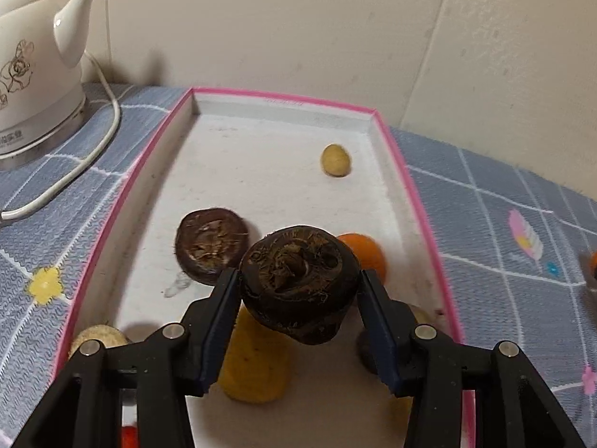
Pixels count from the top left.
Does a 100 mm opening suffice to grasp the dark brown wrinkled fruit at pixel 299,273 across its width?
yes
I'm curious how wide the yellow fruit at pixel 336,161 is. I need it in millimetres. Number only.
23
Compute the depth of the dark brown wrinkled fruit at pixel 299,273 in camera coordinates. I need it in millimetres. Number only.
99
